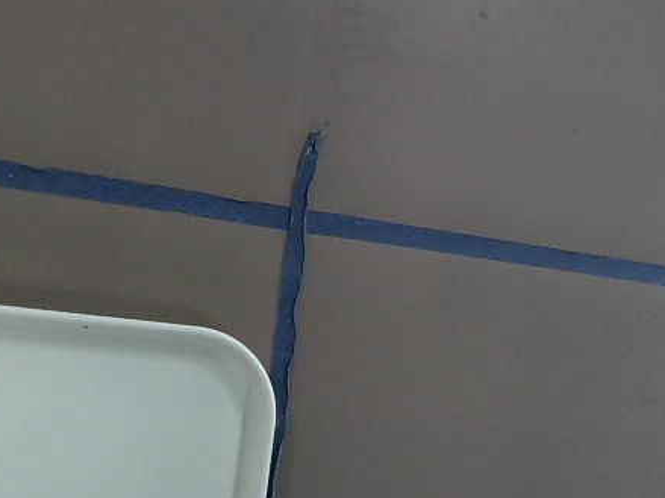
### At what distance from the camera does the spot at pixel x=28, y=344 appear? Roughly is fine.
About 26 cm.

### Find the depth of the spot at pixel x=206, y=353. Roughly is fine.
Maybe 28 cm.

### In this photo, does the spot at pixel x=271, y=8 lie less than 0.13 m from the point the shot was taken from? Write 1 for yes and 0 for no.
0

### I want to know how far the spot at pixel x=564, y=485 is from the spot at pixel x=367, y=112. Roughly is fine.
Just about 20 cm.

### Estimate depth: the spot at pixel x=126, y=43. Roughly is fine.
It's roughly 28 cm from the lens.

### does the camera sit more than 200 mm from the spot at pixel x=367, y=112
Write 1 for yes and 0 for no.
1

